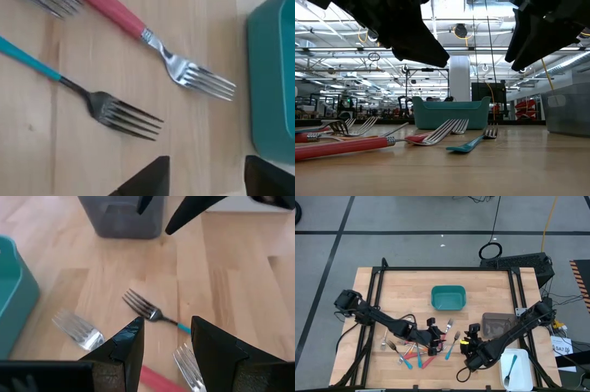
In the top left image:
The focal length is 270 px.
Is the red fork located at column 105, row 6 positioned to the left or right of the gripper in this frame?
left

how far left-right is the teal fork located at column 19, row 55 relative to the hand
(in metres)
left 0.11 metres

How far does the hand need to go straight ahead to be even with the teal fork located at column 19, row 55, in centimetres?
approx. 7 centimetres

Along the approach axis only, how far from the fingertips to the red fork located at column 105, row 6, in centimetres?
approx. 12 centimetres

